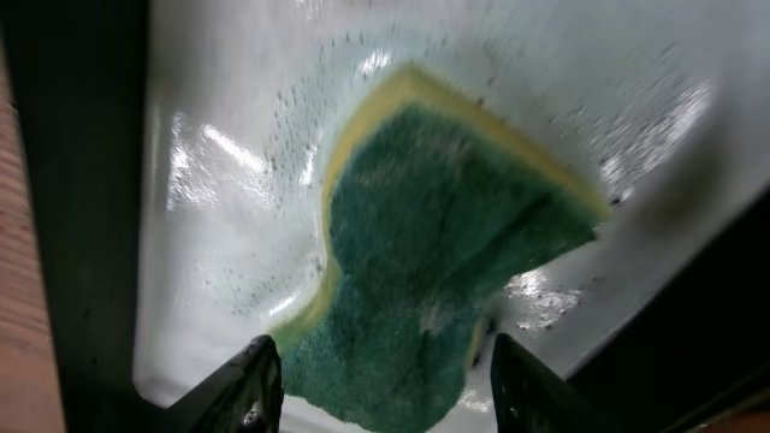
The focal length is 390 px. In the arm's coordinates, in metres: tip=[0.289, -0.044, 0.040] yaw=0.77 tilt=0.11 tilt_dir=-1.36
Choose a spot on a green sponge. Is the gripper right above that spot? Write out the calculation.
Green sponge: at (445, 241)
Where the gripper would land: (386, 304)
Gap right in the image ≈ 0.015 m
Gap up in the image ≈ 0.021 m
Image right, in the arm's axes = (cos(yaw), sin(yaw)) = (cos(0.77), sin(0.77)) = (0.718, 0.696)
Image up, in the arm's axes = (-sin(yaw), cos(yaw)) = (-0.696, 0.718)
Move = gap right × image right + gap up × image up = 0.015 × (0.718, 0.696) + 0.021 × (-0.696, 0.718) = (-0.004, 0.026) m
Goal = tip + move = (0.289, -0.044) + (-0.004, 0.026) = (0.285, -0.018) m
Length of the move = √((-0.004)² + 0.026²) = 0.026 m
Lined up (within 0.02 m)? 0.026 ≥ 0.02, so no
